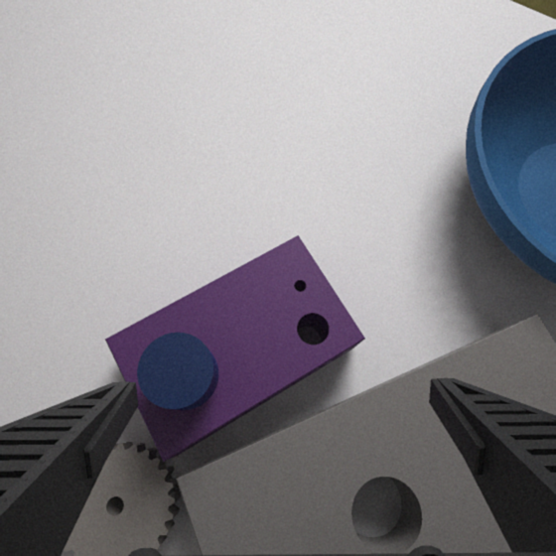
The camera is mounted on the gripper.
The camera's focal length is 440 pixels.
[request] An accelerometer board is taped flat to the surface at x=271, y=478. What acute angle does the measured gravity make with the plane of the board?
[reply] 90 degrees.
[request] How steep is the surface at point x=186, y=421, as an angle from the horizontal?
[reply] 0 degrees.
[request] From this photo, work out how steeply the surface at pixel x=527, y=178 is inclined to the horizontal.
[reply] 0 degrees.
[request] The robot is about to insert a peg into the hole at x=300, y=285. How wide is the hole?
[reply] 6 mm.
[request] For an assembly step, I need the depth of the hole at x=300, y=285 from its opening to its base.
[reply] 11 mm.
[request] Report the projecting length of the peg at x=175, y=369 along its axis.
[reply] 23 mm.
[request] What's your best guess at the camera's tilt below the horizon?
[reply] 72 degrees.
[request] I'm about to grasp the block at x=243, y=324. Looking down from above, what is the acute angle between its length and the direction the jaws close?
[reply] 30 degrees.
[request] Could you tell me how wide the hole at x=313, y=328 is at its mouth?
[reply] 15 mm.
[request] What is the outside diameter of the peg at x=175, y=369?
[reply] 30 mm.
